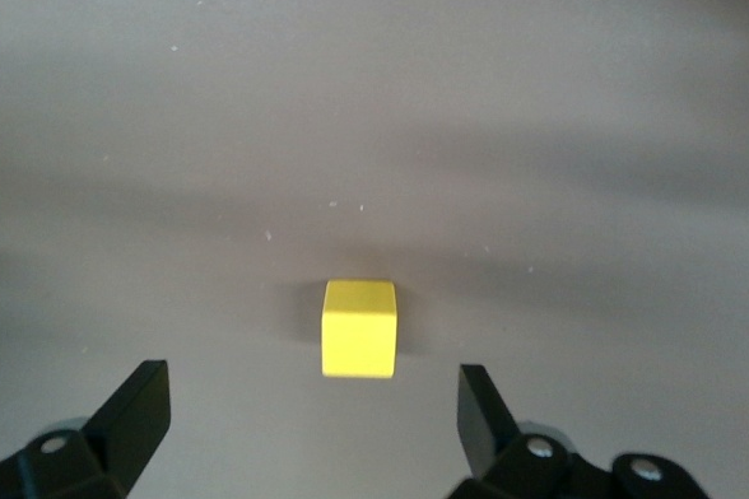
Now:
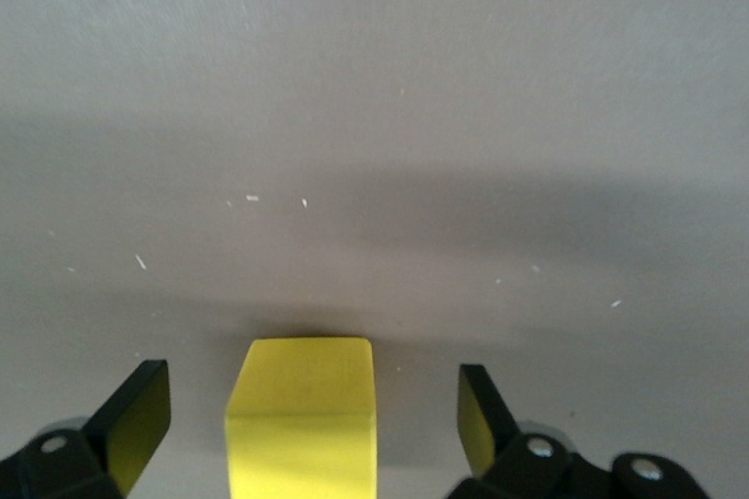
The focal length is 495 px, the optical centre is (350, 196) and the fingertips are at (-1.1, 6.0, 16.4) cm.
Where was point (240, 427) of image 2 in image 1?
[332, 321]
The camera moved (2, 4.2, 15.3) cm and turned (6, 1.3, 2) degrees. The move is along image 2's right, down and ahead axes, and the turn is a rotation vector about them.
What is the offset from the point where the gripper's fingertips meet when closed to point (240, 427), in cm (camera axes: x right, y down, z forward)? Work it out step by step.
Match in image 1: (332, 321)
Lens distortion: small
With the camera's turn undone = (332, 321) rotated by (-6, -1.3, -2) degrees = (325, 379)
Shift in x = 325 - 240 = 85 px
Pixels from centre = 325 - 350 = -25 px
Depth = (focal length * move right - pixels from centre * move ahead) / shift = (495 * 2 - (-25) * 15.3) / 85 = (990 - (-382.5)) / 85 = 1372.5 / 85 = 16.1 cm
Right of the camera = (x - centre x) * depth / focal length = (240 - 350) * 16.1 / 495 = -3.6 cm
Down from the camera = (y - centre y) * depth / focal length = (427 - 196) * 16.1 / 495 = 7.5 cm
From the fingertips = (right, down, depth) - fingertips = (-3.6, 7.5, 16.1) - (-1.1, 6.0, 16.4) = (-2.5, 1.5, -0.3) cm
Would the fingertips close on that exact spot? maybe
